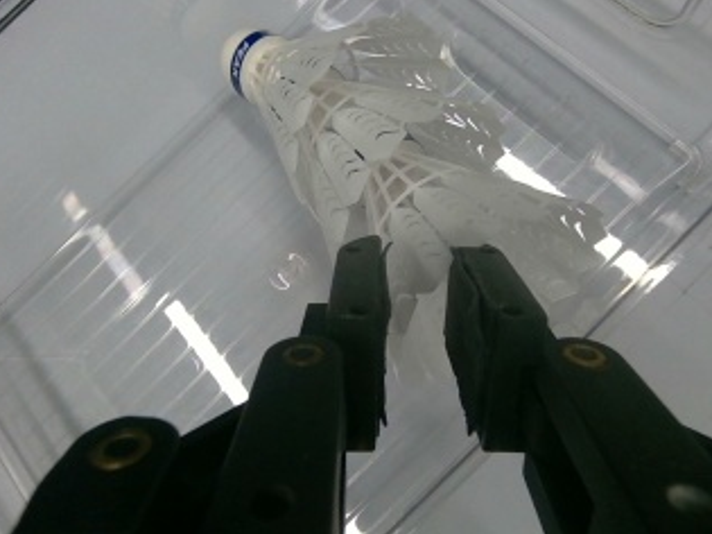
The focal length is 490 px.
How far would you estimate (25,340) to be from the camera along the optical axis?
0.657 feet

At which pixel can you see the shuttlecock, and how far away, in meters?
(396, 166), 0.119 meters

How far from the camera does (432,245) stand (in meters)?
0.11

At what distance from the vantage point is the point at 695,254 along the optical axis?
154 millimetres

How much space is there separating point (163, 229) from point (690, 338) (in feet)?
0.62

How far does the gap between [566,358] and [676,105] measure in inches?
5.64

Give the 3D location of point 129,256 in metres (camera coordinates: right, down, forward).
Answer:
(-0.089, -0.004, 0.197)

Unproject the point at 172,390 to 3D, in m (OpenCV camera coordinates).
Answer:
(-0.066, 0.045, 0.182)

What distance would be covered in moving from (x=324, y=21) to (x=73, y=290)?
148 millimetres

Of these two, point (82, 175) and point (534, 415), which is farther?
point (82, 175)

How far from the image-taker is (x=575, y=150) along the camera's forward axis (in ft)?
0.55

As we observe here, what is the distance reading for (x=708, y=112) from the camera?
162 mm

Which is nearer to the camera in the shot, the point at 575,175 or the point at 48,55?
the point at 575,175

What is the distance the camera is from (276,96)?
151 millimetres

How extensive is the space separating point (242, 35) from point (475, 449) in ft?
0.53

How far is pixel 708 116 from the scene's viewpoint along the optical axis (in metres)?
0.16

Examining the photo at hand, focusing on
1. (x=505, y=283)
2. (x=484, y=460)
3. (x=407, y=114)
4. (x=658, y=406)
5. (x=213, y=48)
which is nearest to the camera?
(x=658, y=406)

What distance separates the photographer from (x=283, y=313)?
179 millimetres
